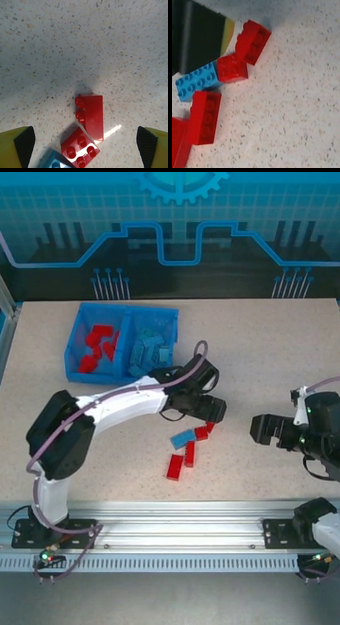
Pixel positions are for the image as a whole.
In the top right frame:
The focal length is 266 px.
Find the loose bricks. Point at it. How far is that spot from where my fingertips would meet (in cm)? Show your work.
Where the fingertips would meet: at (276, 162), depth ≈ 9.3 cm
Loose bricks: at (204, 114), depth ≈ 31.8 cm
Ahead = object depth − fingertip depth = 31.8 − 9.3 = 22.5 cm
Right of the fingertips ≈ -8.3 cm
Down from the fingertips ≈ 2.7 cm
Total distance = √(ahead² + right² + down²) = √(22.5² + (-8.3)² + 2.7²) = 24.1 cm
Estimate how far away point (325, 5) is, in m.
0.312
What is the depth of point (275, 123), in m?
0.308
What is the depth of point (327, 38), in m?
0.304
